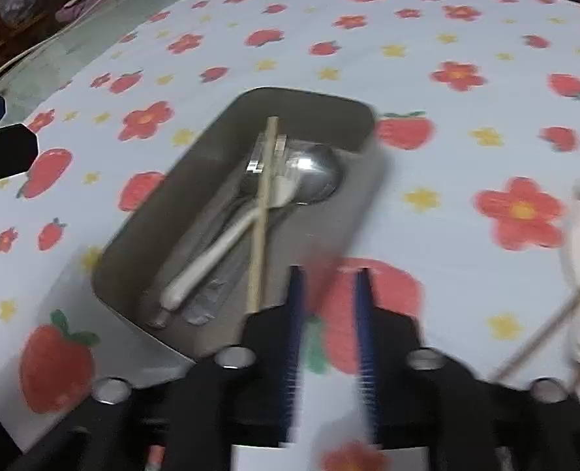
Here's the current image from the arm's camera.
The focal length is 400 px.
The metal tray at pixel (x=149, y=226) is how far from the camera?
about 26.6 cm
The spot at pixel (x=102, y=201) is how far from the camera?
about 35.1 cm
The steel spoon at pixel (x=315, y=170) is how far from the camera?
about 29.0 cm
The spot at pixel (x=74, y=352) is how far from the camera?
about 26.1 cm
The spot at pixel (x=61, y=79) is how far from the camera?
about 56.6 cm
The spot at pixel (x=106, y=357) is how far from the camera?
about 25.5 cm
